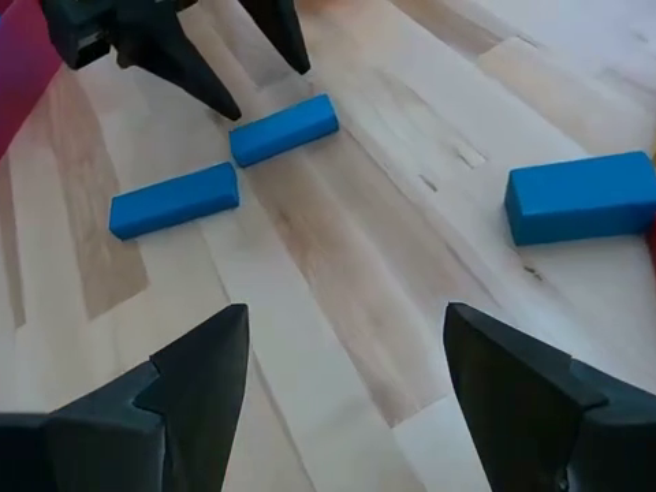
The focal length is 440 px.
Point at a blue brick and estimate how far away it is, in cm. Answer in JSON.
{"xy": [584, 198], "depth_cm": 20.4}
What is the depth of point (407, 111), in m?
0.299
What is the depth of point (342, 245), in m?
0.261
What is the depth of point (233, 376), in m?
0.089
